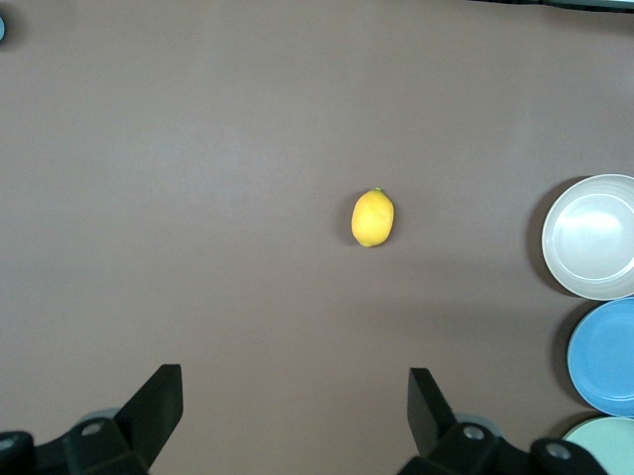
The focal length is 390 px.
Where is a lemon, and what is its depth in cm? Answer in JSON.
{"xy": [372, 215], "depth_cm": 57.0}
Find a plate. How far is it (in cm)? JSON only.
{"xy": [588, 225], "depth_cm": 60.0}
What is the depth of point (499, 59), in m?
0.600
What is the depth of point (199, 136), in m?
0.627
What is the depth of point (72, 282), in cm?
65.4
